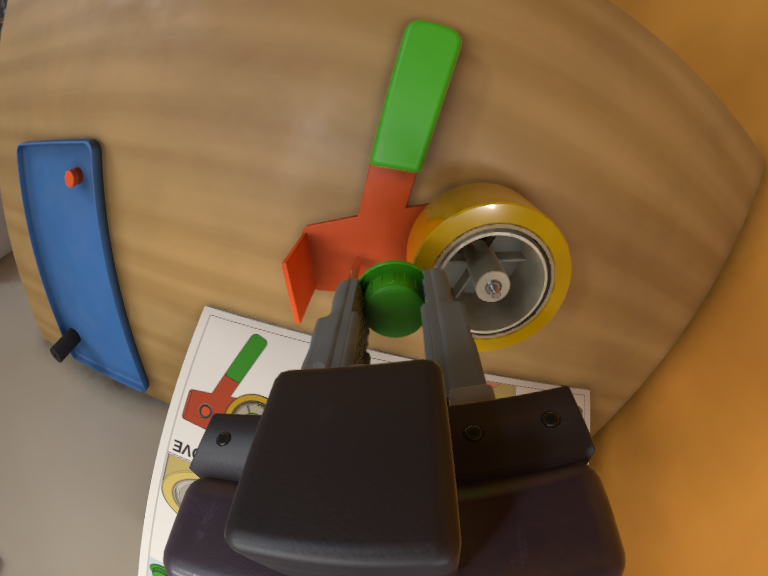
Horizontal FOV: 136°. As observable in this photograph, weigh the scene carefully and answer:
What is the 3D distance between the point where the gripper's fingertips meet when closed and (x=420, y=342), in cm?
13.8

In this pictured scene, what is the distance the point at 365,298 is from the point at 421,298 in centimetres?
2.6

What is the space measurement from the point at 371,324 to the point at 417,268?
3.4 cm

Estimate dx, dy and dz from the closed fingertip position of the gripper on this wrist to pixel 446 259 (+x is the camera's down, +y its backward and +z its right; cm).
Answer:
(-2.1, -2.3, 3.0)

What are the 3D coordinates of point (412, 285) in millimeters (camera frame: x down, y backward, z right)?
(-1, -145, 13)

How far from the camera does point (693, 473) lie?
0.19 meters

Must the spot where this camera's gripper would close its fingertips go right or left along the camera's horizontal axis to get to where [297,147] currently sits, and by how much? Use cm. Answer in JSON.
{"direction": "left", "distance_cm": 6.5}

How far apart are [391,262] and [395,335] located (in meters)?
0.04

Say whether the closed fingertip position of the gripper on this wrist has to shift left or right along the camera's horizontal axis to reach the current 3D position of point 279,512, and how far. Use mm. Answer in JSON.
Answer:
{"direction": "left", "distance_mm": 19}

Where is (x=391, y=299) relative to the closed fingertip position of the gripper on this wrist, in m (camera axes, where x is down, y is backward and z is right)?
(0.000, 0.014, -0.002)

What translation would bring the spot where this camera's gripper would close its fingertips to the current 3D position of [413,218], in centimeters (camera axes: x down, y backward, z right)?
(-5.4, -6.4, 1.5)

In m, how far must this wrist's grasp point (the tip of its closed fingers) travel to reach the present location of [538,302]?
0.10

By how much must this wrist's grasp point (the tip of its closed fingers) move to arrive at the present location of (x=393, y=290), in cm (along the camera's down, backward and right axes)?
(-0.4, 1.6, -0.1)

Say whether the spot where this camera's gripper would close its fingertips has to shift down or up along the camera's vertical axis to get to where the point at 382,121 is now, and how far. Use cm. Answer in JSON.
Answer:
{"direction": "up", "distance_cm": 10.0}

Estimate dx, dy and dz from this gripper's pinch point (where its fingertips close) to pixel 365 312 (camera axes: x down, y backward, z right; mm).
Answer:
(6, 10, -14)

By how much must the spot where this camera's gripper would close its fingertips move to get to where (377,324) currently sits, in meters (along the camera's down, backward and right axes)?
(0.012, 0.006, -0.008)

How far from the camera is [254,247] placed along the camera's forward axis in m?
0.24

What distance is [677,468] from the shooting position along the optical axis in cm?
21.6

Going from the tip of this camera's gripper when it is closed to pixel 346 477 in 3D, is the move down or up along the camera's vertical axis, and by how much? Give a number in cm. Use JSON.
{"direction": "down", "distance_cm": 2.0}

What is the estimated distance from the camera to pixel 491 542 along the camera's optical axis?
0.134 feet
